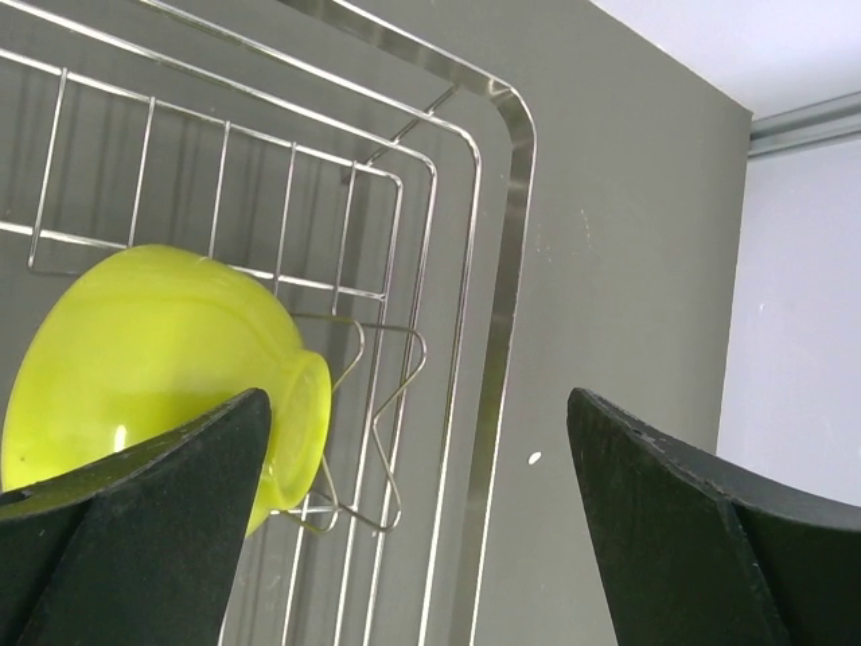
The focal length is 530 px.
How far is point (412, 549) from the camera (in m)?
0.32
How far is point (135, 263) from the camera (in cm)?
15.7
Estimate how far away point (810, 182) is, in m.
0.49
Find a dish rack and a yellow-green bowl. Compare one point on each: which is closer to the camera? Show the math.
Dish rack: at (339, 238), depth ≈ 28.4 cm
Yellow-green bowl: at (163, 333), depth ≈ 14.8 cm
Depths: 14.8 < 28.4
Closer: yellow-green bowl
